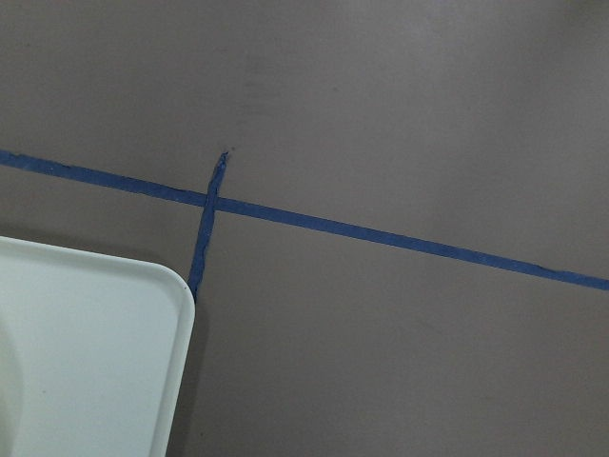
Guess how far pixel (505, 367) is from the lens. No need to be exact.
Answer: Approx. 0.38 meters
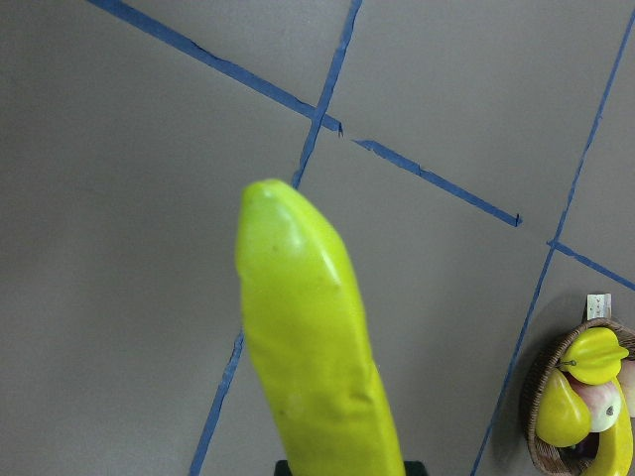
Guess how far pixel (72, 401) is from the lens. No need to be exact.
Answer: Approx. 0.32 meters
